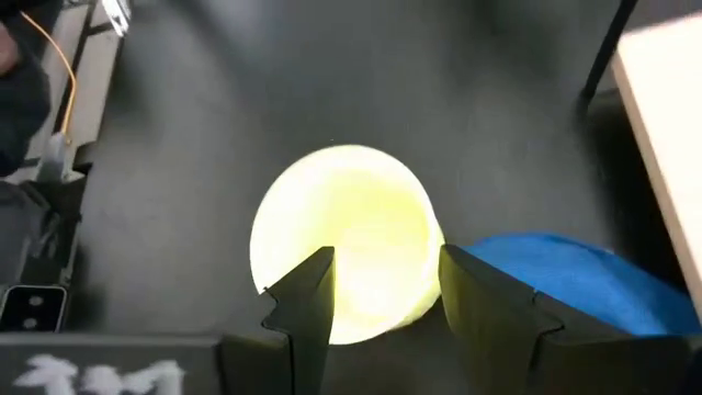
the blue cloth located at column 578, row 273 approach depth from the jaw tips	5.9 centimeters
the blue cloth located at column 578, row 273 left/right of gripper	right
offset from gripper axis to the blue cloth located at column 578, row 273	right: 10.4 centimeters / down: 4.3 centimeters
